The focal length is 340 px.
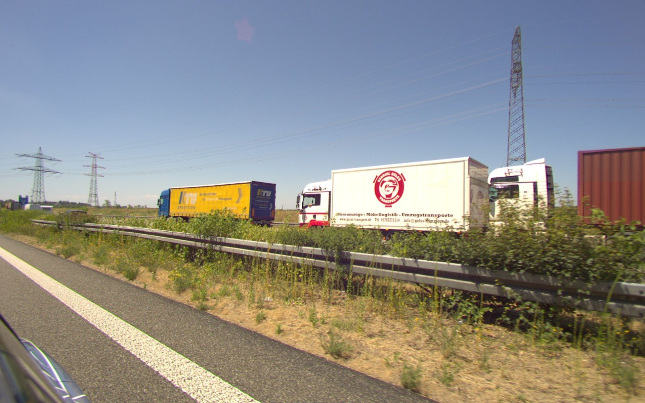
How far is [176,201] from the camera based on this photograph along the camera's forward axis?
1346 inches

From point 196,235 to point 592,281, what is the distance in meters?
7.27

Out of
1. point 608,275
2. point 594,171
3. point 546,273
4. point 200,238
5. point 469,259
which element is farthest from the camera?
point 594,171

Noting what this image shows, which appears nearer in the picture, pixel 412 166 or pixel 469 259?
pixel 469 259

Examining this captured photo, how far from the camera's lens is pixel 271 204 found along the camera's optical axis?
2520cm

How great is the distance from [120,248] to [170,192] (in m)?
25.7

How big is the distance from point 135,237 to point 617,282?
39.4ft

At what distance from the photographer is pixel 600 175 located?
12.3 meters

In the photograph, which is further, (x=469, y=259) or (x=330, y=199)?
(x=330, y=199)

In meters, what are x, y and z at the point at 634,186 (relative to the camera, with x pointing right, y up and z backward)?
(12.52, 0.52, -13.26)

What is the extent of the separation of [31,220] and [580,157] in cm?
2948

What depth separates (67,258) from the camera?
9.82 m

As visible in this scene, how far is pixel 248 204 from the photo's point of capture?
26.4 m

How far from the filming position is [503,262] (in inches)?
147

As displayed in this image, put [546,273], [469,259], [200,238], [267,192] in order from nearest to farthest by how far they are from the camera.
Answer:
[546,273], [469,259], [200,238], [267,192]

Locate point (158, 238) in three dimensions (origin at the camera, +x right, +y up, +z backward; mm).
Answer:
(-4654, -1093, -9774)

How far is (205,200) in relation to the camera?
30.6 m

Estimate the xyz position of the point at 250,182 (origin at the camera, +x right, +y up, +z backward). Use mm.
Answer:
(-5288, 1394, -26312)

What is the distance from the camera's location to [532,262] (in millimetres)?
3532

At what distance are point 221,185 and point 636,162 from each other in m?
25.8

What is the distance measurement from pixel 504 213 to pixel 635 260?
1.46 m

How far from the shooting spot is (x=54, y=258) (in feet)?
32.2
